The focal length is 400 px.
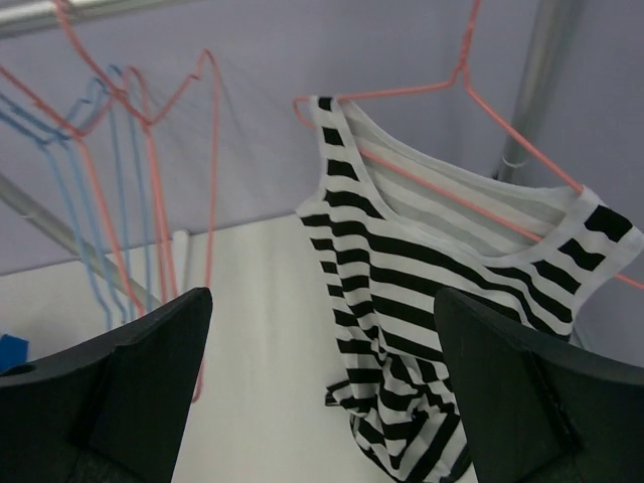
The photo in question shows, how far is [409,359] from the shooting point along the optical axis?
0.480 m

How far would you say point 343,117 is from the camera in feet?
1.259

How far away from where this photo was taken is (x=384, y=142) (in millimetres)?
381

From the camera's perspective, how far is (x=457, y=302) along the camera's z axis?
127 mm

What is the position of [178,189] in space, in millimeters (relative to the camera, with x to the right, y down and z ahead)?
(-256, -98, 683)

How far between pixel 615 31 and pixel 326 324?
1.732 ft

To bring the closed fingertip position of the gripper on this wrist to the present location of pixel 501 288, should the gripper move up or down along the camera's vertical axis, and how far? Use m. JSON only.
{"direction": "down", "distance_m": 0.025}

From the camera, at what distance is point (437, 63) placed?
546mm

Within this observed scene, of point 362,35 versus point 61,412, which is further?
point 362,35

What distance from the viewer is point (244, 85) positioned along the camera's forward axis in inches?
20.94

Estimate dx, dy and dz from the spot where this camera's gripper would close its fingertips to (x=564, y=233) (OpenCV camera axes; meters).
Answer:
(0.183, -0.028, 0.148)

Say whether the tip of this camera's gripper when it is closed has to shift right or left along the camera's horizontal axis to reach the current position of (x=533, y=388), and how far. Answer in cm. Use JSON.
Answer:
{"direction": "right", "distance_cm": 4.4}

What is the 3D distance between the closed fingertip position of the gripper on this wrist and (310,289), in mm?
536

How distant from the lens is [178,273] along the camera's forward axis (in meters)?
0.724

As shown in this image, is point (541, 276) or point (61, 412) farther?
point (541, 276)

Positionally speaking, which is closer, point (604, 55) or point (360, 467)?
point (604, 55)

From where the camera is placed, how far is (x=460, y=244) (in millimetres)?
408

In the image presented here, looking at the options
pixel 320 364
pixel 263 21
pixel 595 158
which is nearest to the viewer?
pixel 263 21

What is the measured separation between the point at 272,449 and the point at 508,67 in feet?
2.119

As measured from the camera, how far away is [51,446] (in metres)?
0.064

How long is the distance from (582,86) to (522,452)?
56.2 cm

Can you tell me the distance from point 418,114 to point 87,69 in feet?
1.511

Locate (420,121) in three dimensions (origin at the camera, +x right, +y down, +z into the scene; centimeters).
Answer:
(15.0, -19.9, 62.7)

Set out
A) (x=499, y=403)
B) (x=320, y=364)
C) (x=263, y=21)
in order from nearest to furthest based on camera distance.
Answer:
(x=499, y=403)
(x=263, y=21)
(x=320, y=364)

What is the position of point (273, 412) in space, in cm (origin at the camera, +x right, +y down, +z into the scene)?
(-7.9, 24.8, 58.5)

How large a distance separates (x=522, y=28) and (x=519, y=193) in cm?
34.1

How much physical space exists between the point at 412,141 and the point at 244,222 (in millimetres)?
355
